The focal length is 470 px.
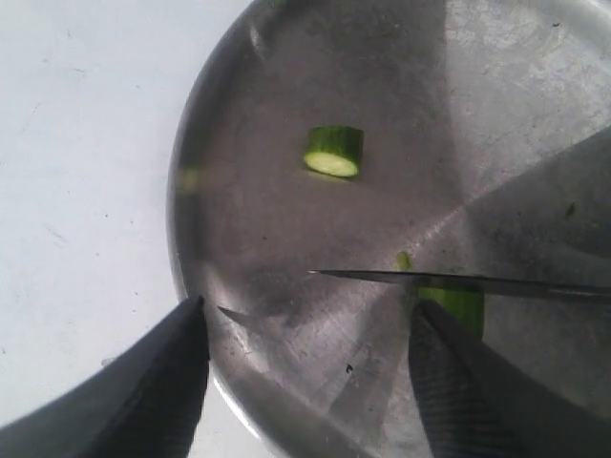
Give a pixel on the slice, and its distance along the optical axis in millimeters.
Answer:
[334, 152], 170 millimeters

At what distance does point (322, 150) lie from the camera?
17.1 cm

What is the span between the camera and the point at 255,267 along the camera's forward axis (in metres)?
0.19

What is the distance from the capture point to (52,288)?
0.21 metres

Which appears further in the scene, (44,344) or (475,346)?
(44,344)

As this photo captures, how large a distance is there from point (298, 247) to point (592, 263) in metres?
0.12

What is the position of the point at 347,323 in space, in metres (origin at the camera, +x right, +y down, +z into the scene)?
(0.018, 0.047, 0.189)

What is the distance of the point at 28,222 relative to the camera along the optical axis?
0.22 meters

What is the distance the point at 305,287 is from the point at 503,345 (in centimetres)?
8.2

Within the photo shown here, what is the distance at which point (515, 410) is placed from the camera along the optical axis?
0.07 metres

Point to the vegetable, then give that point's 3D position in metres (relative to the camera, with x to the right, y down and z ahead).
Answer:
(463, 307), at (0.058, 0.036, 0.170)

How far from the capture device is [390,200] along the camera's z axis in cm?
19.6

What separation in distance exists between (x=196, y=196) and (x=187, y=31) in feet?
0.30

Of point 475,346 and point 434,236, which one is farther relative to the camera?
point 434,236

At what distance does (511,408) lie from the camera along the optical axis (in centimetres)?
7.1

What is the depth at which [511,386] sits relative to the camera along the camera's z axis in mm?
78

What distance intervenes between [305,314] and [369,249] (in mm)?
37

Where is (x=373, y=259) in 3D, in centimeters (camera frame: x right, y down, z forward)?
(2.9, 2.1, 19.2)
